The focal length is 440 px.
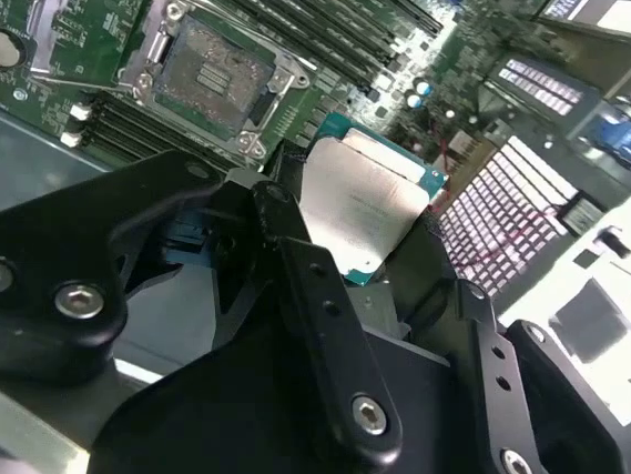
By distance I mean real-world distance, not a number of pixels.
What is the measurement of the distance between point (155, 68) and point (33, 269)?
0.233m

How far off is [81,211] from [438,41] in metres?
0.243

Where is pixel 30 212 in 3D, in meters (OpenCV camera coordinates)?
(-0.048, -0.004, 0.074)

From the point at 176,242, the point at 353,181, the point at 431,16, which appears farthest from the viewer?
the point at 431,16

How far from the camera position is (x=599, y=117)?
0.563 feet

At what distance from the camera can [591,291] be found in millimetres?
247

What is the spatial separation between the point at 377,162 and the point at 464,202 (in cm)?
14.5

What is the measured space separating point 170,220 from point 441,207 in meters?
0.218

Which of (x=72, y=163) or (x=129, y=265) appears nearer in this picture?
(x=129, y=265)

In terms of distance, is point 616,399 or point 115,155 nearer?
point 115,155

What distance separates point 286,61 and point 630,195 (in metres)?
0.196

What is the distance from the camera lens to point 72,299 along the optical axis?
0.064 m

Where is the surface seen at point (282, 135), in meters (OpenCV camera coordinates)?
(-0.022, -0.067, 0.292)

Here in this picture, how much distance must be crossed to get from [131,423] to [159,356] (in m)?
0.156

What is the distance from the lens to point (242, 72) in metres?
0.267

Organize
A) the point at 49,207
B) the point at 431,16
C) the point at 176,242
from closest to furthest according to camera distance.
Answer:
the point at 49,207, the point at 176,242, the point at 431,16

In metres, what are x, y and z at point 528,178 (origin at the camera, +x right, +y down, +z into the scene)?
(0.109, -0.030, 0.221)

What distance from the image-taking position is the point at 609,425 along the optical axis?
90 millimetres

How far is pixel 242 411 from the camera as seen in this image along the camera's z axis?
0.067m

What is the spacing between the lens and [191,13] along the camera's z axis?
250 millimetres

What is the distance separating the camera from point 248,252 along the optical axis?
4.15 inches

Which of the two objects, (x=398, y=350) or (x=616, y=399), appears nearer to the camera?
(x=398, y=350)

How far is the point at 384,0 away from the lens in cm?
24.7
